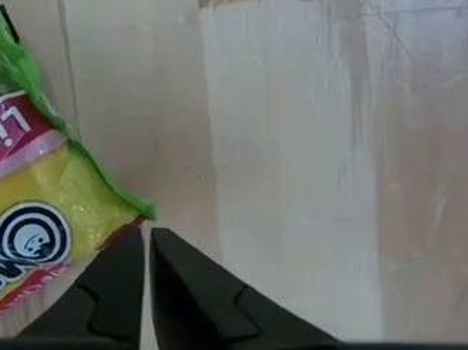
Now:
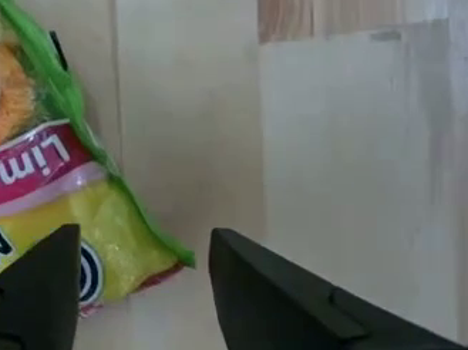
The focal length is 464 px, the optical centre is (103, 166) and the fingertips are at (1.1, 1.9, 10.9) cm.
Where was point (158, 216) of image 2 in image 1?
[117, 176]
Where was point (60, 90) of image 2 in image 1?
[13, 62]
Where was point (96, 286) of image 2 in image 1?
[64, 246]
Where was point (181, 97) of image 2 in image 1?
[130, 61]
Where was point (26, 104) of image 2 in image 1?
out of view
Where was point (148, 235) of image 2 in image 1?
[110, 194]
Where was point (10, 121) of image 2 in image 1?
out of view
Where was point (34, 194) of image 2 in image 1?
out of view
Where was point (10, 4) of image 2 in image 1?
out of view
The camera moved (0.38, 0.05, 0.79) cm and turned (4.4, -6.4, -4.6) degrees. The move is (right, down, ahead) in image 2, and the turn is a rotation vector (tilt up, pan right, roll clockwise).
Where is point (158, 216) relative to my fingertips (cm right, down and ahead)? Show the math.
Same point in image 1: (117, 176)
Lens distortion: small
With the camera's turn undone = (117, 176) rotated by (-4.4, 6.4, 4.6) degrees = (167, 215)
Disparity in x = 167 − 158 = 9 px, too small to triangulate
Estimated depth ≈ 14.5 cm
Right of the camera = (x − centre x) × depth ÷ focal length = (158 − 103) × 14.5 ÷ 464 = 1.7 cm
Down from the camera = (y − centre y) × depth ÷ focal length = (216 − 166) × 14.5 ÷ 464 = 1.6 cm
From the fingertips = (right, down, depth) − fingertips = (1.7, 1.6, 14.5) − (1.1, 1.9, 10.9) = (0.6, -0.3, 3.6) cm
Would the fingertips close on that exact spot? no
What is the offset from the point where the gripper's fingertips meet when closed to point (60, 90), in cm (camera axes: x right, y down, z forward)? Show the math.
Same point in image 1: (13, 62)
Lens distortion: small
With the camera's turn undone = (13, 62) rotated by (-4.4, 6.4, 4.6) degrees = (74, 95)
Disparity in x = 74 − 60 = 14 px
Pixels from centre = 74 − 103 = -29 px
Depth = (focal length × move right − pixels from centre × move ahead) ÷ disparity = (464 × 0.38 − (-29) × 0.79) ÷ 14 = (176.32 − (-22.91)) ÷ 14 = 199.23 ÷ 14 = 14.2 cm
Right of the camera = (x − centre x) × depth ÷ focal length = (60 − 103) × 14.2 ÷ 464 = -1.3 cm
Down from the camera = (y − centre y) × depth ÷ focal length = (90 − 166) × 14.2 ÷ 464 = -2.3 cm
From the fingertips = (right, down, depth) − fingertips = (-1.3, -2.3, 14.2) − (1.1, 1.9, 10.9) = (-2.4, -4.2, 3.3) cm
Would the fingertips close on that exact spot? no
